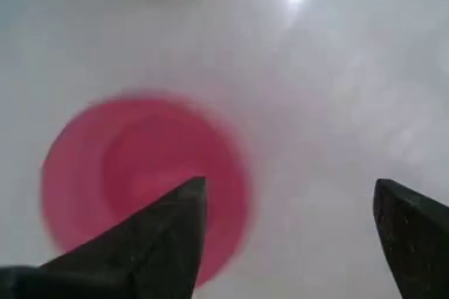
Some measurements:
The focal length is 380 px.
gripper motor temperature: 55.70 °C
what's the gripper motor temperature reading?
55.70 °C

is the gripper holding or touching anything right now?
it doesn't look like it's holding anything, the jaws are open with nothing between them.

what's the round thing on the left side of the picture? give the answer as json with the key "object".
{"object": "bowl"}

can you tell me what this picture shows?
it's a blurry view of a pinkish-red bowl on a pale, shiny surface, with the dark fingers of an open gripper at the bottom and right.

how far is the magenta bowl at (x=142, y=180) off the gripper centerline, left or right? Use a full sentence.
The lateral offset of the magenta bowl at (x=142, y=180) from the gripper fingertips is 0.087 m left.

